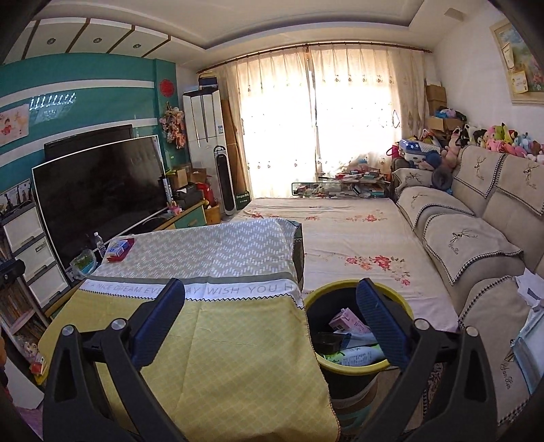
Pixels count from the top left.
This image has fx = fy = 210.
(1) depth of pixel (x=267, y=251)
In feet, please. Digits only.
Solution: 1.7
(2) depth of pixel (x=351, y=62)
In feet, please. Digits only.
Solution: 6.7
(3) depth of pixel (x=388, y=148)
In feet, please. Digits only.
Solution: 7.9
(4) depth of pixel (x=421, y=310)
In feet, please. Digits only.
Solution: 2.5
(5) depth of pixel (x=317, y=144)
In feet, please. Digits only.
Solution: 8.8
(6) depth of pixel (x=328, y=71)
In feet, please. Digits only.
Solution: 7.2
(7) How far away from the viewer does pixel (x=237, y=397) sit, in feet? Digits only.
Solution: 0.6
(8) how far pixel (x=237, y=397) from pixel (x=421, y=310)
In feet, please. Digits only.
Solution: 3.3
